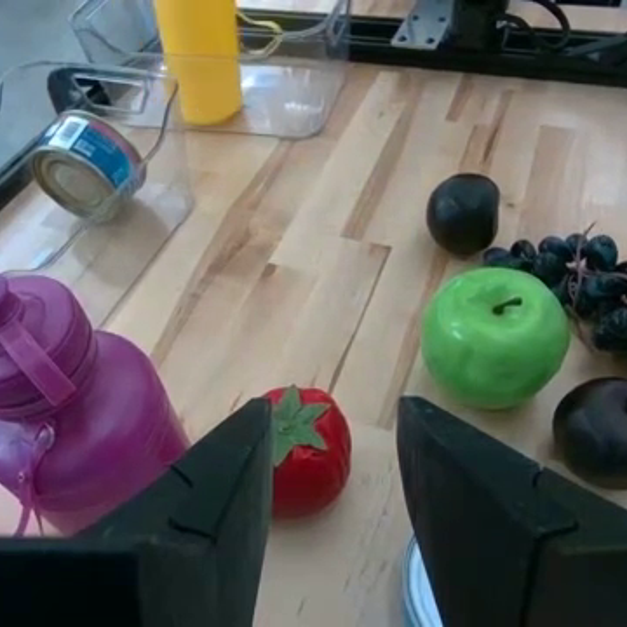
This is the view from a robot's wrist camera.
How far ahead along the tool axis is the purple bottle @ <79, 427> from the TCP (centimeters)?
~7.4 cm.
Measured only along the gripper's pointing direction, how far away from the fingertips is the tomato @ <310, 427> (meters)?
~0.149 m.
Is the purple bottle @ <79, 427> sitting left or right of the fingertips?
Left.
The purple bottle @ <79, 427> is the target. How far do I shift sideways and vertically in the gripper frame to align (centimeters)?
Left: 8.3 cm; down: 4.7 cm.
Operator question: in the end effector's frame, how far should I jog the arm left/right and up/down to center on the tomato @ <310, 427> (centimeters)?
Right: 0.1 cm; down: 9.2 cm.
